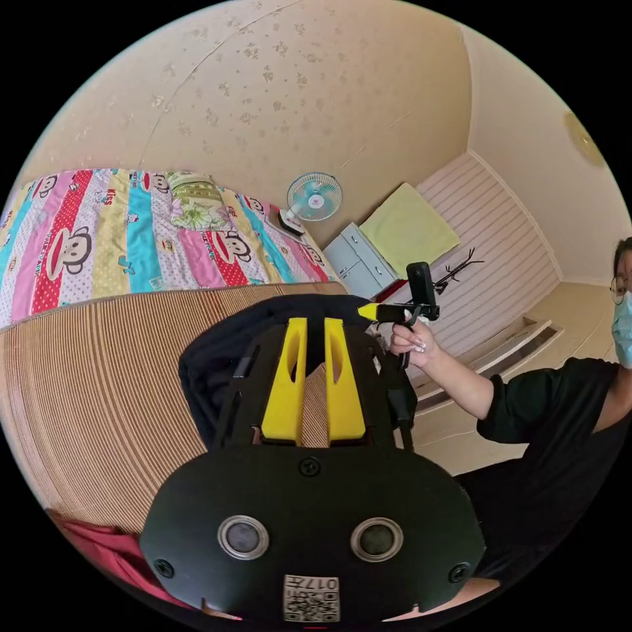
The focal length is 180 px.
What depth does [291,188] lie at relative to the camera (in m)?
1.153

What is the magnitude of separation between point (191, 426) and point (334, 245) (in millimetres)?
2720

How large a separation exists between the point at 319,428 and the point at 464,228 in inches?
126.52

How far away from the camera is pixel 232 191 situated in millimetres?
1094

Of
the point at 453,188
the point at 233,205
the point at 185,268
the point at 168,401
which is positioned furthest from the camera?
the point at 453,188

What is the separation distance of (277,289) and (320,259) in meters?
0.728

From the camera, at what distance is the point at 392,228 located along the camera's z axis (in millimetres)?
2325

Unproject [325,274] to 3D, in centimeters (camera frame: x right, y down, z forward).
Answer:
(5.0, -36.5, 137.5)

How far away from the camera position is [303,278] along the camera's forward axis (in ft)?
3.662

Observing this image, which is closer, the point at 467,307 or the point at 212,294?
the point at 212,294

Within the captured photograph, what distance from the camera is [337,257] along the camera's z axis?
2.629 metres

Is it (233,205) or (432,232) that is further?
(432,232)

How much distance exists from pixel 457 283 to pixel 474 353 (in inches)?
46.08

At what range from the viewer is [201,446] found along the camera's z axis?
343mm

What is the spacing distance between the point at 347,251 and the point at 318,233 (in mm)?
512

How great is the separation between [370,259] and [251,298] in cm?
208.1

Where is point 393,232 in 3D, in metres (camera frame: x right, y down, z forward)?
(1.059, -1.294, 2.333)

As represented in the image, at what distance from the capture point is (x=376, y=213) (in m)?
2.381

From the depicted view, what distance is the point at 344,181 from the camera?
164.9 centimetres

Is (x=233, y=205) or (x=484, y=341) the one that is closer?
(x=233, y=205)

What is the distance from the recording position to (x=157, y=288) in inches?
18.01

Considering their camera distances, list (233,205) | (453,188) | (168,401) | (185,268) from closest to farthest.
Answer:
(168,401), (185,268), (233,205), (453,188)

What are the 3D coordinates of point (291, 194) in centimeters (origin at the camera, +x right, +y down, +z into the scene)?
(-20.9, -97.1, 119.7)
